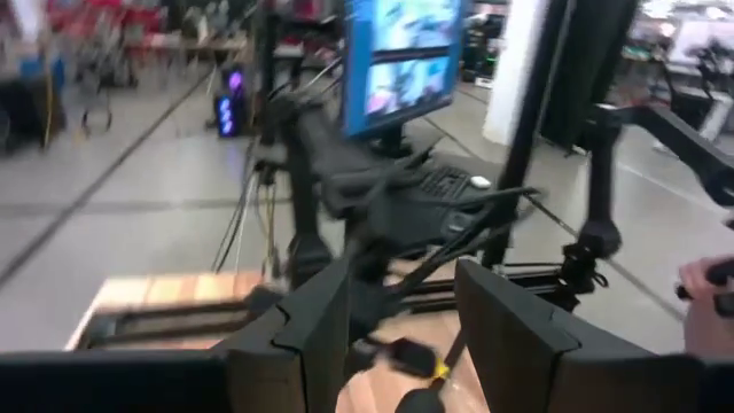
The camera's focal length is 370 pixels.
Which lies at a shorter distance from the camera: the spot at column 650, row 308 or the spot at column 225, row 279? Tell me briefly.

Closer: the spot at column 225, row 279

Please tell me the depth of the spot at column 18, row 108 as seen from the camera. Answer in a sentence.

Its depth is about 11 feet.

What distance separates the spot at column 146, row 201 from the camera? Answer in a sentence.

The depth is 9 feet.

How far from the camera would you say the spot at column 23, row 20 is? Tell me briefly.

Approximately 12 feet.

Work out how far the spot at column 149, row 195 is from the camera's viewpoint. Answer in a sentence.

It's about 9 feet away.

